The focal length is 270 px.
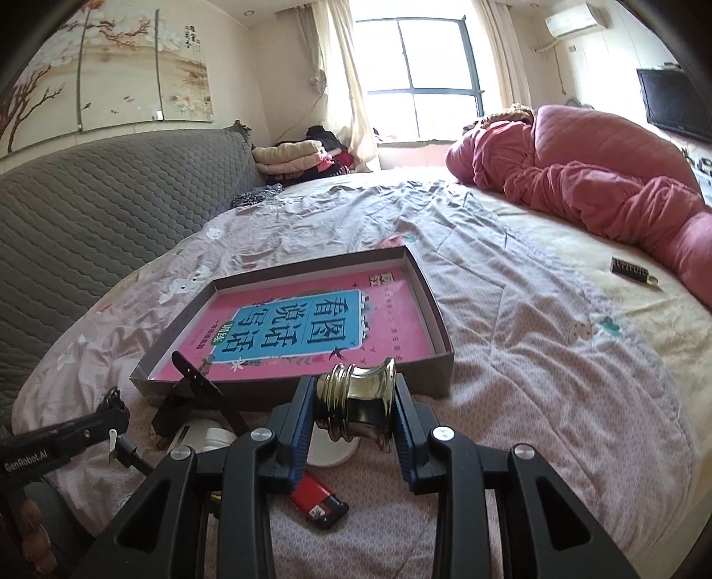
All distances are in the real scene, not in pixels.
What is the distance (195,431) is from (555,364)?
301mm

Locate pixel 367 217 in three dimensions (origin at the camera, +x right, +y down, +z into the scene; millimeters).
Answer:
(35, -227, 633)

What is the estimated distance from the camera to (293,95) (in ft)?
7.055

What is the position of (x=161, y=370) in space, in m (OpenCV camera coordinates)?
(-0.221, 0.068, 0.254)

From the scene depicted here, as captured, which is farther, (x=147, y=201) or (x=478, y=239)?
(x=147, y=201)

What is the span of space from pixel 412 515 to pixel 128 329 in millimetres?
497

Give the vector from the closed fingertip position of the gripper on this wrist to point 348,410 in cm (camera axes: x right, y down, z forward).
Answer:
(-0.3, 0.1, -2.9)

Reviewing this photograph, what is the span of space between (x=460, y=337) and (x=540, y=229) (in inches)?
17.62

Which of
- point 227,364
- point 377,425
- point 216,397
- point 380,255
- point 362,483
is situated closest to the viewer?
point 377,425

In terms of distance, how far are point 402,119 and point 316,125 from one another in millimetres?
1227

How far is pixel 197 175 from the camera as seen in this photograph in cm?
108.6

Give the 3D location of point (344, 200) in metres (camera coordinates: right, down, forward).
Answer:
(-0.030, -0.363, 0.840)

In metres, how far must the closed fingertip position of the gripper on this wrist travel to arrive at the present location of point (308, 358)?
0.122

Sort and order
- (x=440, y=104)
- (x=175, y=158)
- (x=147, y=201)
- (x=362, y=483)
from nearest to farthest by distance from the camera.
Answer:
(x=362, y=483) < (x=147, y=201) < (x=175, y=158) < (x=440, y=104)

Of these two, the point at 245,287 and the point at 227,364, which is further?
the point at 245,287

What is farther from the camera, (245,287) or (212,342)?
(245,287)

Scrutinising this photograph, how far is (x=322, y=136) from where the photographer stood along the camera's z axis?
225.9 cm

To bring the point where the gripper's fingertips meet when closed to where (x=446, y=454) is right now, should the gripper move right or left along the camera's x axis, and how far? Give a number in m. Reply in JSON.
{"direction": "right", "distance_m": 0.025}

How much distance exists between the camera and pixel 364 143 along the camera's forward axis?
2290mm

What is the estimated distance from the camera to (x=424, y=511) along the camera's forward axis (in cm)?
11.9

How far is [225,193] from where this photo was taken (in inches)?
51.77

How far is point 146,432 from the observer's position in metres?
0.187

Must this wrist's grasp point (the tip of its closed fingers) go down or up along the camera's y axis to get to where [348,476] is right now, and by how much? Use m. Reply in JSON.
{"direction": "down", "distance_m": 0.068}

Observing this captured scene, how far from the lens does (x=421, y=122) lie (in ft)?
9.153

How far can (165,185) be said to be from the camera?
876mm

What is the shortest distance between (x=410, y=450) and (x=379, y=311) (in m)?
0.224

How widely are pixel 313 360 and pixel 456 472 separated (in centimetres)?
19.4
